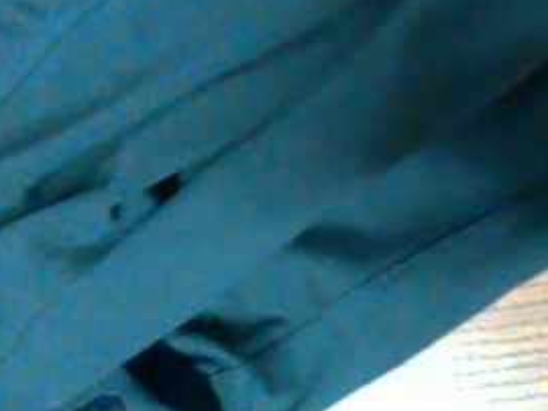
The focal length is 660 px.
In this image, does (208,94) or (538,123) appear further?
(208,94)

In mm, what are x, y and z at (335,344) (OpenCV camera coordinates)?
(22, 48, 228)

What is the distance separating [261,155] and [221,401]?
3.41 inches

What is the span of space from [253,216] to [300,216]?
1.6cm

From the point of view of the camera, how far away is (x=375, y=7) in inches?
9.08

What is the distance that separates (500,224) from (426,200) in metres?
0.027

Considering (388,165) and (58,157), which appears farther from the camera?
(58,157)

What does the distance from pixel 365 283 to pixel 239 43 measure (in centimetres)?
9.7

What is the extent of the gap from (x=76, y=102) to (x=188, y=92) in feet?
0.136

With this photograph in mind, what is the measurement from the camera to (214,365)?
9.26 inches

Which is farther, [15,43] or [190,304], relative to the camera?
[15,43]

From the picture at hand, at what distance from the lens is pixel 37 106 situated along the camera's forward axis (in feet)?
0.839

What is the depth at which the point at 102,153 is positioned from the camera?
0.250 meters

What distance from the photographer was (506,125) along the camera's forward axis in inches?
8.54

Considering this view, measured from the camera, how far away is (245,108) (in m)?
0.240

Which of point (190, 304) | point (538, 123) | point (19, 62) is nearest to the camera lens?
point (538, 123)

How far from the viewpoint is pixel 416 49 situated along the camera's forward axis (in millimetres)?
223

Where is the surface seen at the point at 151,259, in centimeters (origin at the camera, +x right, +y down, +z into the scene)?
(-4.1, 1.9, 23.9)

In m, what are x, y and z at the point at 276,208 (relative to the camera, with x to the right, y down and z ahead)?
(0.002, 0.001, 0.231)

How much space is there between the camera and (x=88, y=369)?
240mm

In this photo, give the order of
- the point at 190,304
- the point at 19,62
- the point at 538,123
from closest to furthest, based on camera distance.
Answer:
1. the point at 538,123
2. the point at 190,304
3. the point at 19,62

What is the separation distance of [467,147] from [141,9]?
0.418 feet

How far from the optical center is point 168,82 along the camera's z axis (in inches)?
9.71
